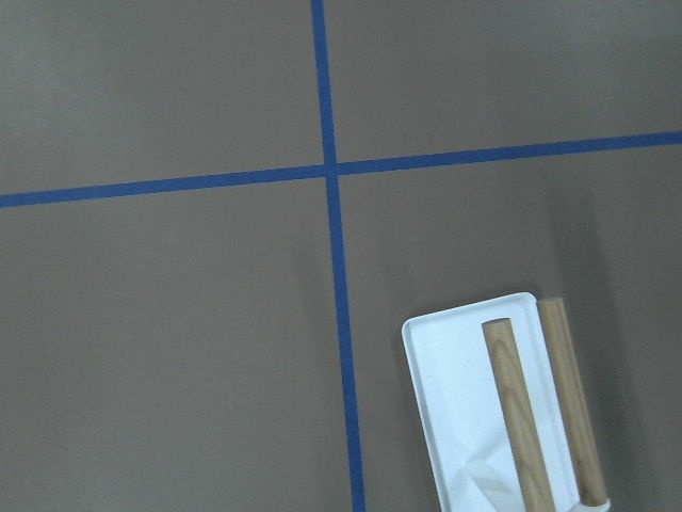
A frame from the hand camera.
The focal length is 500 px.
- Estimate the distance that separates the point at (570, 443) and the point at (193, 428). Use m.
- 0.261 m.
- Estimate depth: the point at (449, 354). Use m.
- 0.379 m.
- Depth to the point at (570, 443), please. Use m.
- 0.279 m.
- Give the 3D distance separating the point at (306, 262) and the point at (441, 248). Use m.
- 0.106 m.
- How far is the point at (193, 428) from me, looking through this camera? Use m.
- 0.375 m.
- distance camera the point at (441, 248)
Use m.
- 0.386 m.
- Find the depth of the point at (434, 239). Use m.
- 0.387 m.
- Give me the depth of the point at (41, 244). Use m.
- 0.383 m.
